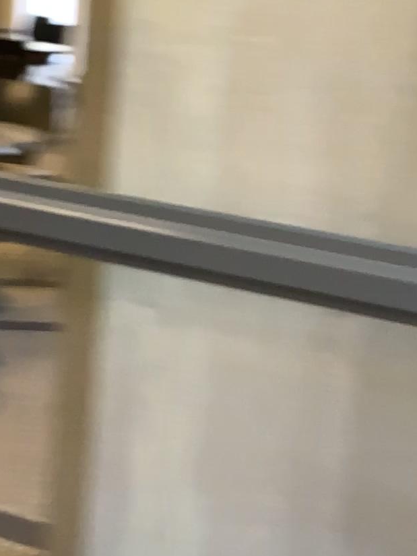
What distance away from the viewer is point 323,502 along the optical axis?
172 centimetres

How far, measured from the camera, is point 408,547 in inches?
65.9

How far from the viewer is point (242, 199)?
5.42ft

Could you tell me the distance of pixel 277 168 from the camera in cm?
162

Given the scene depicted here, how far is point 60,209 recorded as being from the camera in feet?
4.33

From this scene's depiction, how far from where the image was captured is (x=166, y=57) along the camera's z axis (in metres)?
1.65

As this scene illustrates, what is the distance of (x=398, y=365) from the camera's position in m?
1.61

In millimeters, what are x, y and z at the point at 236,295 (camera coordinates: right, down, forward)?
(44, 26, 1687)

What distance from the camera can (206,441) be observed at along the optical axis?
178 cm

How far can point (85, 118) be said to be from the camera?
201 centimetres
